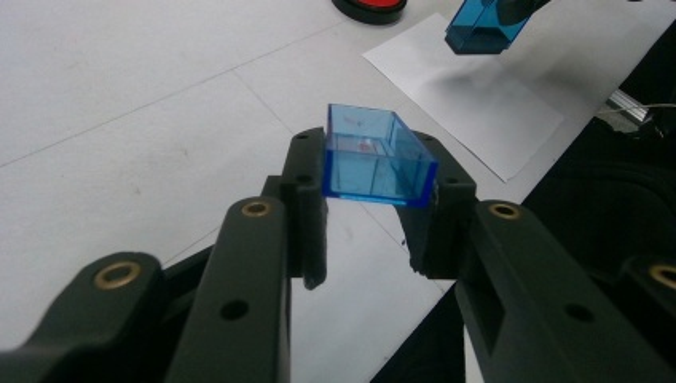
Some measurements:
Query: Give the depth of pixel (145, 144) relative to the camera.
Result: Pixel (145, 144) lies at roughly 19.7cm from the camera.
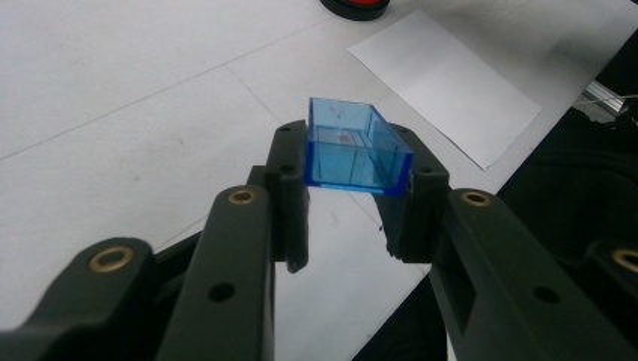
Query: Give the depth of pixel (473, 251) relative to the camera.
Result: Pixel (473, 251) lies at roughly 6.5cm from the camera.
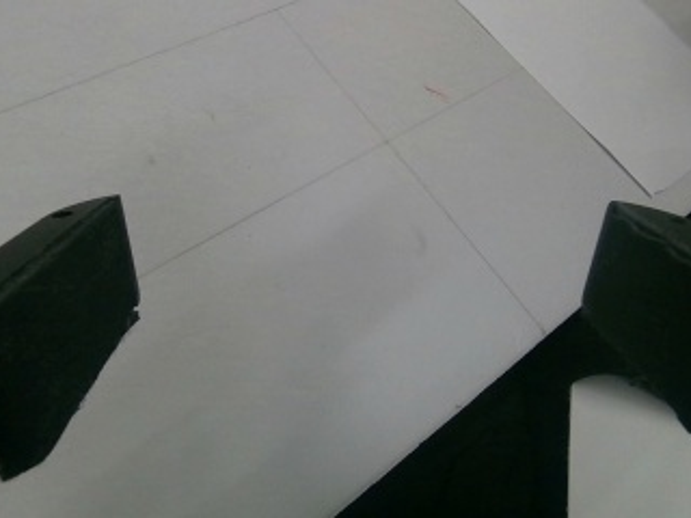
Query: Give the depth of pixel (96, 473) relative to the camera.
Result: Pixel (96, 473) lies at roughly 14.4cm from the camera.
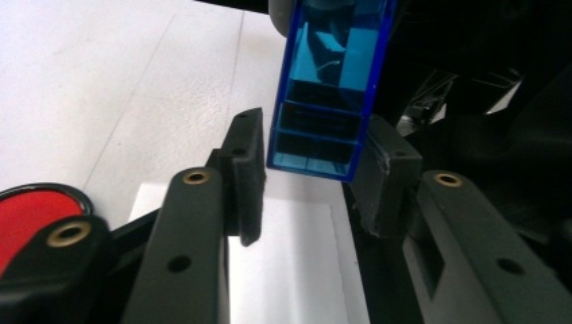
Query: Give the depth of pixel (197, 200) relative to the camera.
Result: Pixel (197, 200) lies at roughly 7.0cm from the camera.
